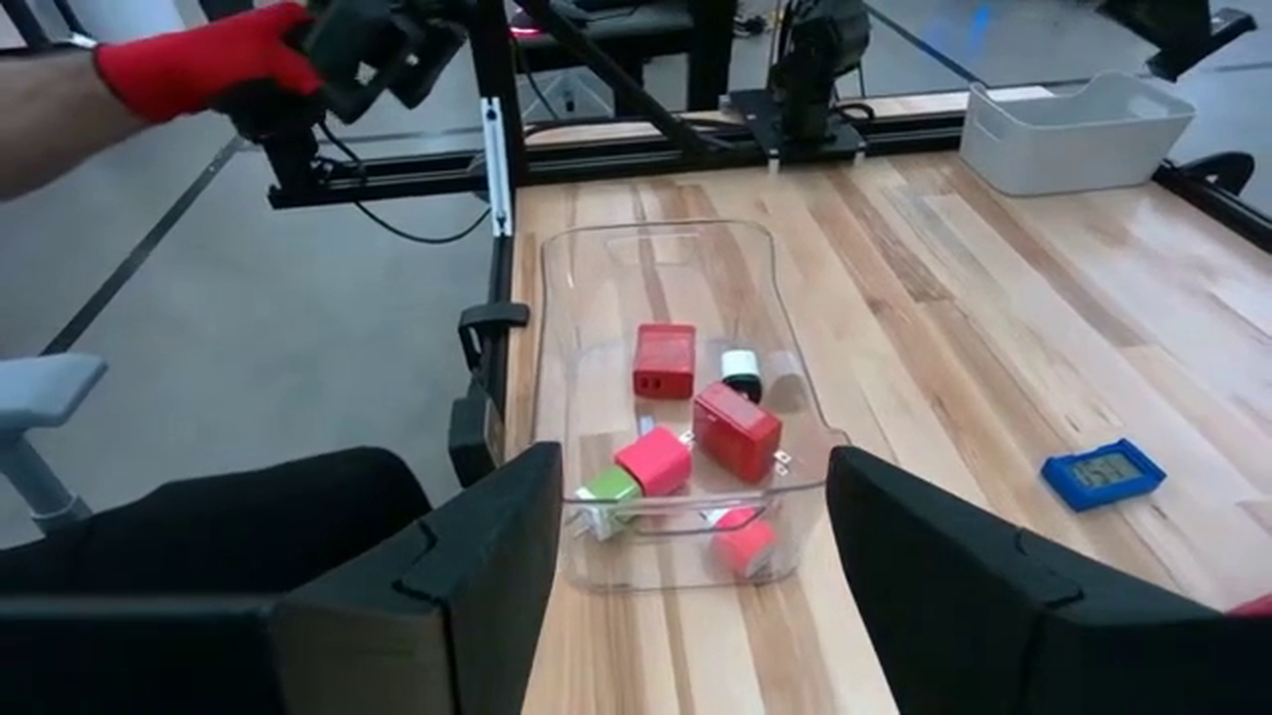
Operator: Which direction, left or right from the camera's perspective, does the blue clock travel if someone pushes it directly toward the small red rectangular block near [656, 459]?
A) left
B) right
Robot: A)
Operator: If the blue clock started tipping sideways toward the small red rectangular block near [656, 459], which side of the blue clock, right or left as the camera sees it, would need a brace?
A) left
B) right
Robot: A)
